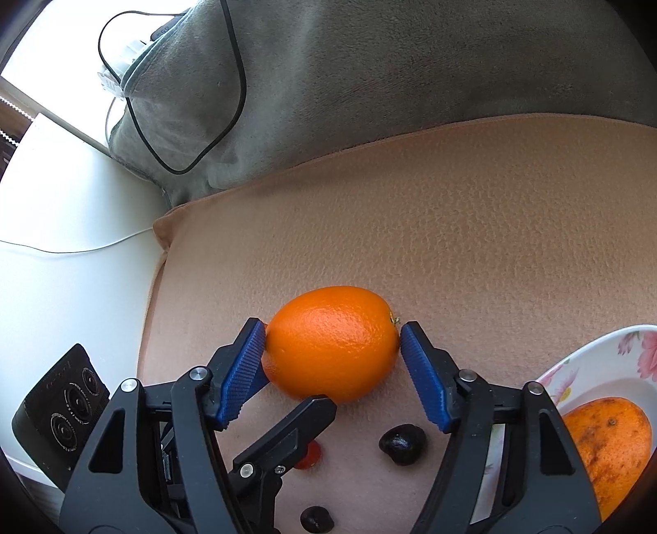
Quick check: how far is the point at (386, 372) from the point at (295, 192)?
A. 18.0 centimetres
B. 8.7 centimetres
A
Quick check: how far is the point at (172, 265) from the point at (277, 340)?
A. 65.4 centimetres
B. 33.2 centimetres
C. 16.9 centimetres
B
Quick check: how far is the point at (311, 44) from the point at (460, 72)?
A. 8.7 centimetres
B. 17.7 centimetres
A
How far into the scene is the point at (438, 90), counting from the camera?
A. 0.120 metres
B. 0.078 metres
A
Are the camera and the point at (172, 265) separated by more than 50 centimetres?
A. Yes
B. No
B
